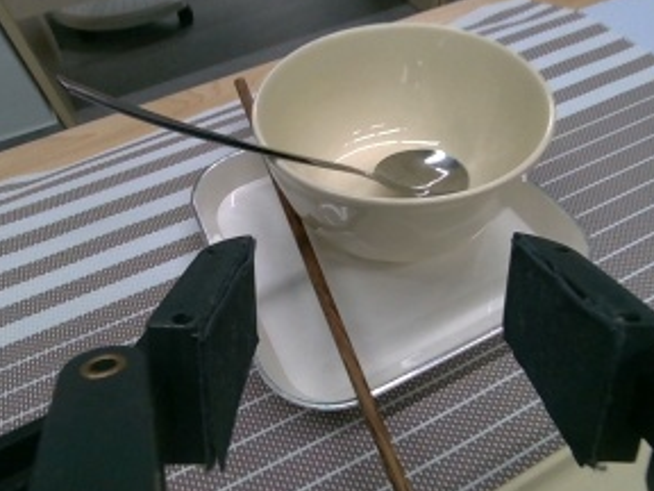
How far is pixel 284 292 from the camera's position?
225 millimetres

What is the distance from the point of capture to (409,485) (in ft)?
0.561

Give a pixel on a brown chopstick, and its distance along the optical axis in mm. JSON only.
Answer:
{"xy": [328, 301], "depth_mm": 196}

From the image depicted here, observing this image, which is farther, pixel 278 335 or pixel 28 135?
pixel 28 135

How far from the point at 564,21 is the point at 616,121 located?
0.117 meters

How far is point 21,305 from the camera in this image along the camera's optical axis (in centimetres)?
23.5

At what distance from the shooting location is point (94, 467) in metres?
0.051

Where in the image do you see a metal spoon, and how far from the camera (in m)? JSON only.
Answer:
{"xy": [412, 173], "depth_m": 0.243}

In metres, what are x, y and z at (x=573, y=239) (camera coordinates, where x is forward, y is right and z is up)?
(0.215, 0.108, 0.003)

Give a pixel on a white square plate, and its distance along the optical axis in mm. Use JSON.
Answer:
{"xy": [418, 312], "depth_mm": 212}

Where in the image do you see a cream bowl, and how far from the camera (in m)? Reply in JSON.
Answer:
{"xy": [407, 107], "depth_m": 0.252}

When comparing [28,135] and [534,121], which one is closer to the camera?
[534,121]

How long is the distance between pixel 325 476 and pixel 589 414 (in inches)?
4.83

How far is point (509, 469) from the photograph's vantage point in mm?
172

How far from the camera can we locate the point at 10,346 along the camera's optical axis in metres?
0.222

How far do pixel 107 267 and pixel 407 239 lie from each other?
15.2 centimetres

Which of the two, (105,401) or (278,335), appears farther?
(278,335)

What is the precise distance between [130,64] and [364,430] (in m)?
1.614

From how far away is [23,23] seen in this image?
117.0 centimetres

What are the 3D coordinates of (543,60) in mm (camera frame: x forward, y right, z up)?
(327, 146, 124)

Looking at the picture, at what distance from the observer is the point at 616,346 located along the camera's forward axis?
0.225 feet
